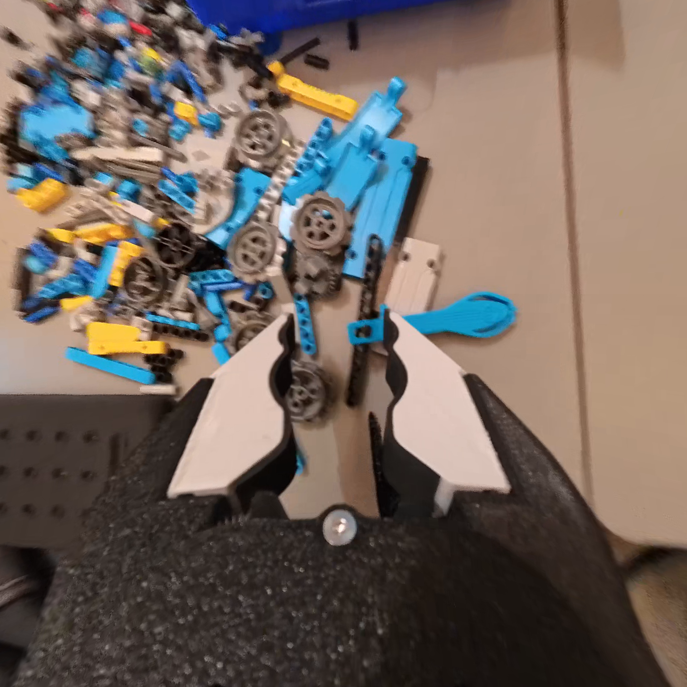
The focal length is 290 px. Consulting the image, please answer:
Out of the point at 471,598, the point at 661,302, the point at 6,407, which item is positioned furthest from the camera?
the point at 6,407

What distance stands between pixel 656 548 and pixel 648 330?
859 mm

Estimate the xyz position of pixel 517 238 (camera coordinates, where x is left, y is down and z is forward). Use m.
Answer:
(-0.106, -0.064, 0.175)

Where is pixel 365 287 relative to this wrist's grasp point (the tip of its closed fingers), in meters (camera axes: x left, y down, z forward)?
(-0.014, -0.018, 0.019)

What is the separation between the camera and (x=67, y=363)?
21.1cm

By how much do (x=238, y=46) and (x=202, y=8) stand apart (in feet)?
0.098

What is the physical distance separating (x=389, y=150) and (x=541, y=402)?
17.9 centimetres

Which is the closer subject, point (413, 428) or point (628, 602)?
point (628, 602)

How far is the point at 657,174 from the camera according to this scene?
16.7 centimetres

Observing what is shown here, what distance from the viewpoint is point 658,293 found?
16.4 cm

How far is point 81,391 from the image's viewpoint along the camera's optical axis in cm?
20.9

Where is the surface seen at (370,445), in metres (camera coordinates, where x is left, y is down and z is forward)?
(-0.017, 0.064, 0.180)

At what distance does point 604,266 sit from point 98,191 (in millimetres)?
331

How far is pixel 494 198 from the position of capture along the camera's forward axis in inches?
7.00

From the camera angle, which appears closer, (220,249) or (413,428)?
(413,428)

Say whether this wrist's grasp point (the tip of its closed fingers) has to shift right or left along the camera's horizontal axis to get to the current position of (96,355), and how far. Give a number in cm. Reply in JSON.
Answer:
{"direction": "left", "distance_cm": 17.2}

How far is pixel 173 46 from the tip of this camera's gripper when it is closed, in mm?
225

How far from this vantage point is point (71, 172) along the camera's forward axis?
0.673ft

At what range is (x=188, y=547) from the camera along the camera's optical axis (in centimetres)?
4.9

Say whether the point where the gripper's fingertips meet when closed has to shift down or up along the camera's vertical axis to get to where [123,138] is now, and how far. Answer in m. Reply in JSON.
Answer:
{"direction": "up", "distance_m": 0.125}

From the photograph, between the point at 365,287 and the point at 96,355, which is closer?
the point at 365,287

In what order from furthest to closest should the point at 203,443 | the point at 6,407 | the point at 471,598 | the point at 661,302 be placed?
the point at 6,407 > the point at 661,302 > the point at 203,443 > the point at 471,598

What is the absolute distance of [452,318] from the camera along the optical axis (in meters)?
0.165

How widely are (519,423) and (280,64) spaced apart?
0.823 ft

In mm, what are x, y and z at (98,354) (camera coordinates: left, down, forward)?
(170, 8, 200)

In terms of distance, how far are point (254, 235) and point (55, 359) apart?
0.178m

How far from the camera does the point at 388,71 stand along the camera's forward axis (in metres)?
0.189
